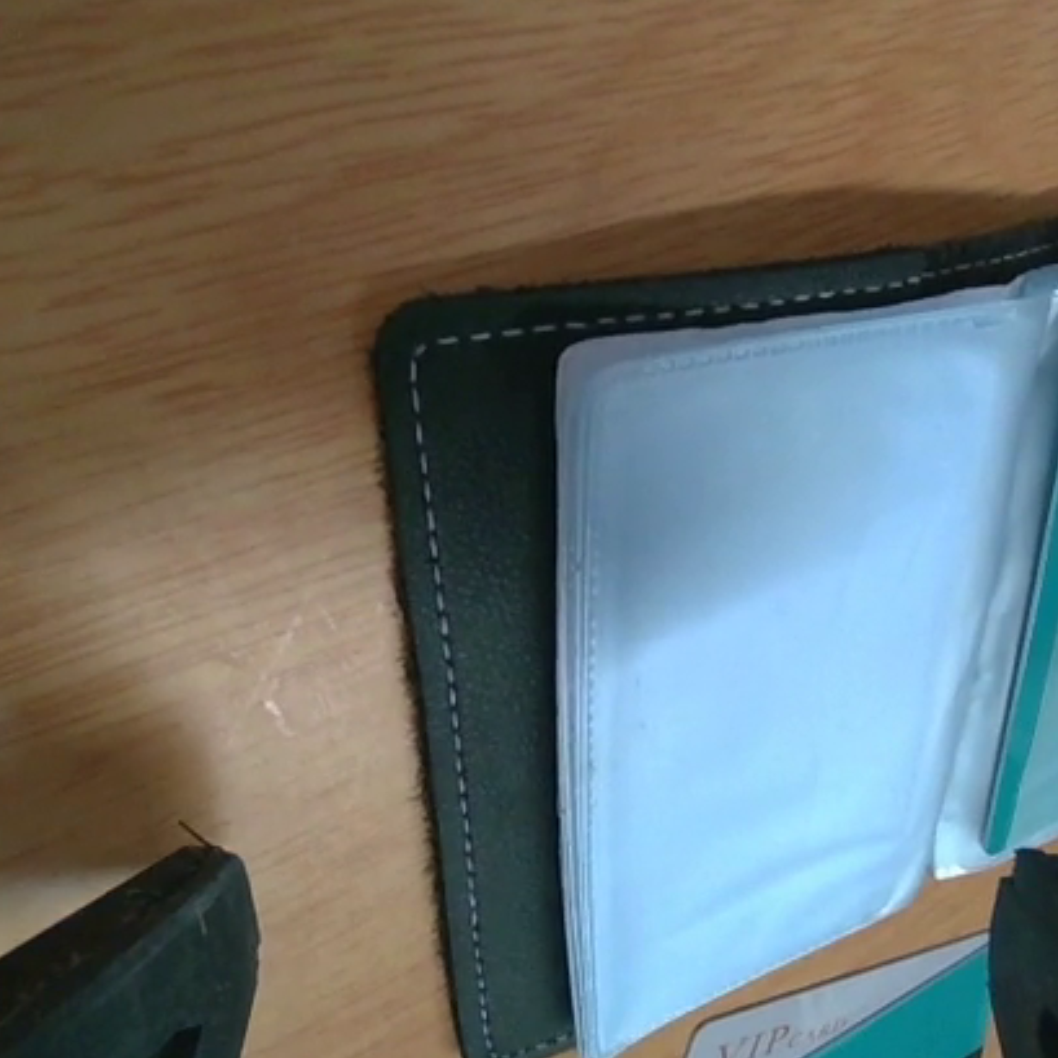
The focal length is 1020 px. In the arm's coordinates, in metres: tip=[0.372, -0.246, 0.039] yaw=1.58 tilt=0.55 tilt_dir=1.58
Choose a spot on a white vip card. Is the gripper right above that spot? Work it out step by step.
White vip card: at (746, 1046)
Where the gripper would land: (511, 767)
Gap right in the image ≈ 0.043 m
Gap up in the image ≈ -0.079 m
Image right, in the arm's axes = (cos(yaw), sin(yaw)) = (cos(1.58), sin(1.58)) = (-0.009, 1.000)
Image up, in the arm's axes = (-sin(yaw), cos(yaw)) = (-1.000, -0.009)
Move = gap right × image right + gap up × image up = 0.043 × (-0.009, 1.000) + (-0.079) × (-1.000, -0.009) = (0.079, 0.044) m
Target = tip + move = (0.372, -0.246) + (0.079, 0.044) = (0.451, -0.202) m
Distance to move = √(0.079² + 0.044²) = 0.090 m
Lined up (within 0.02 m)? 0.090 ≥ 0.02, so no
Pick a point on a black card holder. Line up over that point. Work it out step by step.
Black card holder: at (464, 363)
Where the gripper would land: (511, 767)
Gap right in the image ≈ -0.003 m
Gap up in the image ≈ 0.047 m
Image right, in the arm's axes = (cos(yaw), sin(yaw)) = (cos(1.58), sin(1.58)) = (-0.009, 1.000)
Image up, in the arm's axes = (-sin(yaw), cos(yaw)) = (-1.000, -0.009)
Move = gap right × image right + gap up × image up = -0.003 × (-0.009, 1.000) + 0.047 × (-1.000, -0.009) = (-0.047, -0.003) m
Target = tip + move = (0.372, -0.246) + (-0.047, -0.003) = (0.325, -0.249) m
Distance to move = √((-0.047)² + (-0.003)²) = 0.047 m
Lined up to begin with (within 0.02 m)? 0.047 ≥ 0.02, so no
